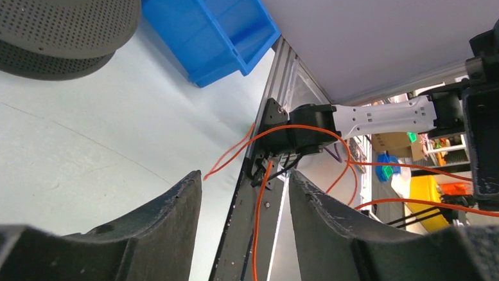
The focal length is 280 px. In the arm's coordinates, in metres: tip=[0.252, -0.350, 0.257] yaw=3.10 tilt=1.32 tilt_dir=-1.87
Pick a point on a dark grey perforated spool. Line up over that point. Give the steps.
Dark grey perforated spool: pixel (52, 30)
Going straight down, the gripper lands at: (89, 208)
Gap right in the image: about -0.084 m
Gap up in the image: about 0.158 m
Image right, in the arm's axes = (cos(yaw), sin(yaw)) = (cos(3.10), sin(3.10)) = (-0.999, 0.042)
Image up, in the arm's axes = (-sin(yaw), cos(yaw)) = (-0.042, -0.999)
Move = gap right * image right + gap up * image up = -0.084 * (-0.999, 0.042) + 0.158 * (-0.042, -0.999) = (0.077, -0.161) m
Target = tip + move = (0.252, -0.350) + (0.077, -0.161) = (0.329, -0.511) m
Length of the move = sqrt(0.077^2 + (-0.161)^2) = 0.178 m
Lined up already (within 0.02 m)? 0.178 >= 0.02, so no
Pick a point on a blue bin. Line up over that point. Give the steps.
Blue bin: pixel (210, 20)
Going straight down, the gripper lands at: (89, 208)
Gap right in the image: about 0.074 m
Gap up in the image: about 0.246 m
Image right, in the arm's axes = (cos(yaw), sin(yaw)) = (cos(3.10), sin(3.10)) = (-0.999, 0.042)
Image up, in the arm's axes = (-sin(yaw), cos(yaw)) = (-0.042, -0.999)
Move = gap right * image right + gap up * image up = 0.074 * (-0.999, 0.042) + 0.246 * (-0.042, -0.999) = (-0.084, -0.243) m
Target = tip + move = (0.252, -0.350) + (-0.084, -0.243) = (0.168, -0.593) m
Length of the move = sqrt((-0.084)^2 + (-0.243)^2) = 0.257 m
Lined up already (within 0.02 m)? 0.257 >= 0.02, so no
